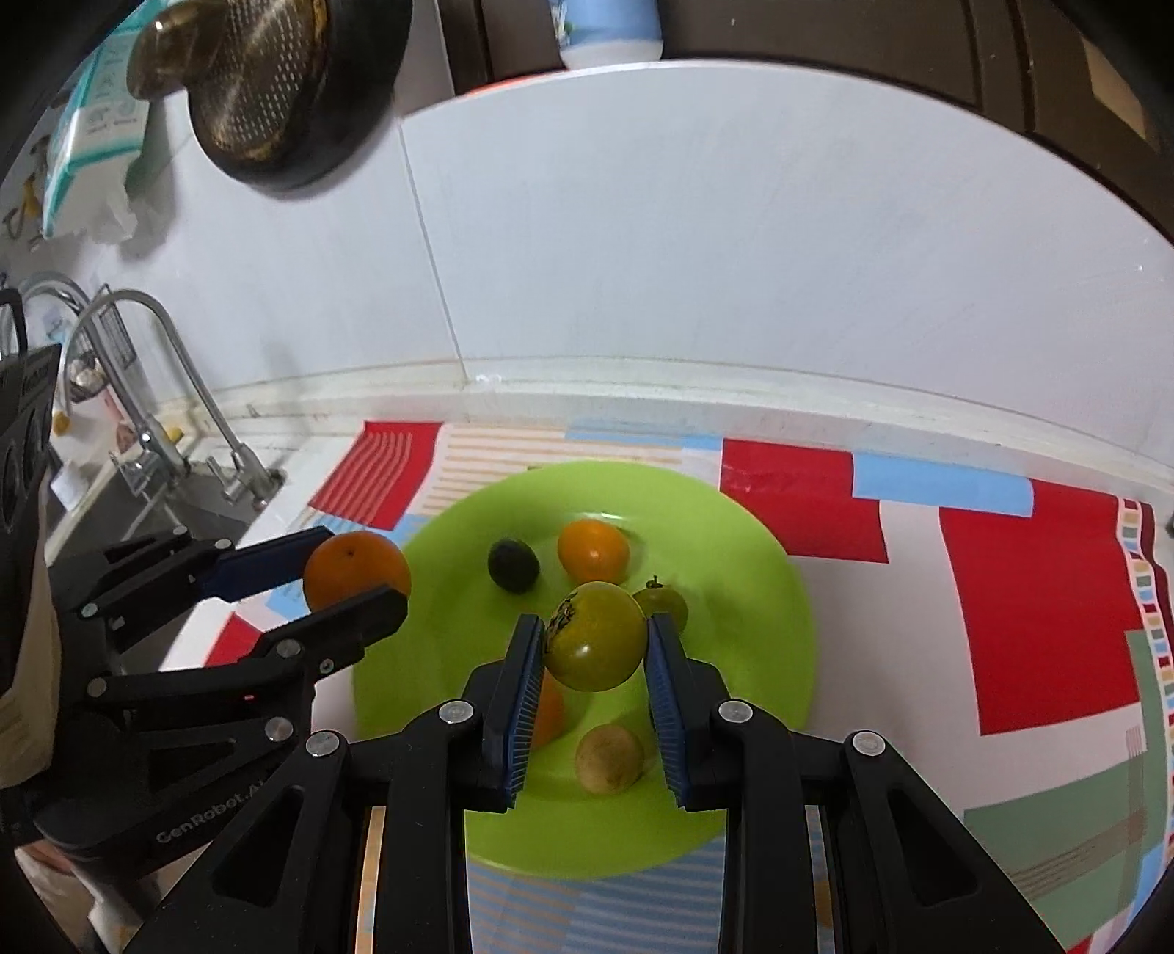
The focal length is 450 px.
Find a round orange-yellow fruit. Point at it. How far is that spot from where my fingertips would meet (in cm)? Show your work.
Where the fingertips would meet: at (598, 629), depth ≈ 12.9 cm
Round orange-yellow fruit: at (593, 550), depth ≈ 21.1 cm
Forward = object depth - fingertip depth = 21.1 - 12.9 = 8.2 cm
Right of the fingertips ≈ -0.1 cm
Down from the fingertips ≈ -1.5 cm
Total distance = √(forward² + right² + down²) = √(8.2² + (-0.1)² + (-1.5)²) = 8.3 cm
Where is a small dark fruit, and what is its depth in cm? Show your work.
Position in the image: (513, 564)
Edges: (488, 554), (538, 578)
Size in pixels = √((538 - 488)² + (578 - 554)²) = 55 px
Real size ≈ 2.8 cm
Distance = focal length × real size / size in pixels = 450 × 2.8 / 55 = 22.9 cm
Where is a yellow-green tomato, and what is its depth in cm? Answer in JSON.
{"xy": [594, 646], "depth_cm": 10.2}
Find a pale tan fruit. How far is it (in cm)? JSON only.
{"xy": [609, 757], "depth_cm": 14.5}
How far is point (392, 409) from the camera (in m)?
0.341
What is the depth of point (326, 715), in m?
0.190
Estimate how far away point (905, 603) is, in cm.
19.7
